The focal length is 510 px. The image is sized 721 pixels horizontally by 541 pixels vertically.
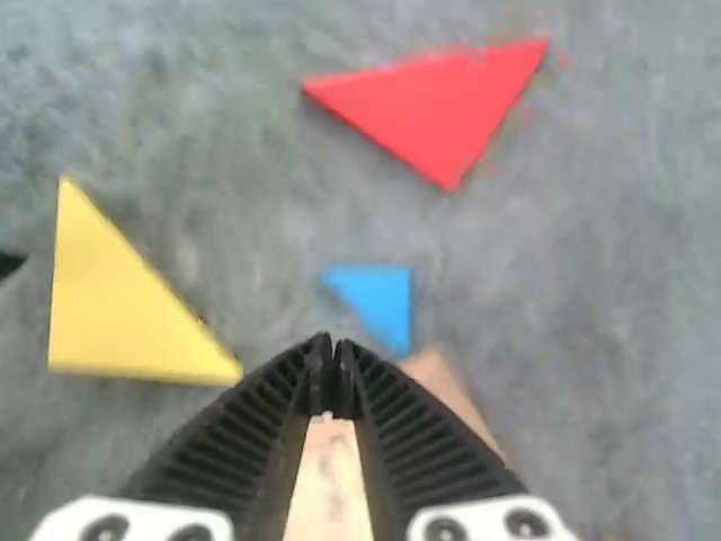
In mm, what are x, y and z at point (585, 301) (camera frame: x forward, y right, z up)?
(228, 102, -16)

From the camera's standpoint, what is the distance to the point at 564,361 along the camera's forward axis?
9.00 inches

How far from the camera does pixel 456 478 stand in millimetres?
84

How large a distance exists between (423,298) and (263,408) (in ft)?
0.431

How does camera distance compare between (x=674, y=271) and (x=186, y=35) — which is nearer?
(x=186, y=35)

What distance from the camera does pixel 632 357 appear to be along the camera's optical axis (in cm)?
23.3

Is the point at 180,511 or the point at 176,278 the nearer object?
the point at 180,511

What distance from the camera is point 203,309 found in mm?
210

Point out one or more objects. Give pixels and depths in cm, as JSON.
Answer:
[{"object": "red triangle", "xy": [434, 97], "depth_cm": 21.0}, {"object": "yellow triangle", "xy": [113, 298], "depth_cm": 19.6}, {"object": "small blue triangle", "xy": [377, 298], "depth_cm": 21.7}]

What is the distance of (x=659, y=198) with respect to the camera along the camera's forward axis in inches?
8.88

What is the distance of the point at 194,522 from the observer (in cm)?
7.2

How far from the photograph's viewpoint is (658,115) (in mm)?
221

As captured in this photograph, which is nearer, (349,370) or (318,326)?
(349,370)

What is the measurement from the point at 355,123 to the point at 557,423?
0.159m

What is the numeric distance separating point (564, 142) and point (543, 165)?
1.3 cm

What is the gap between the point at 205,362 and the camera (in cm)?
20.3

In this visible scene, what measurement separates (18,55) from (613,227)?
0.251m

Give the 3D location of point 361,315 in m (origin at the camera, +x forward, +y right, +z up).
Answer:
(0.218, 0.002, -0.021)
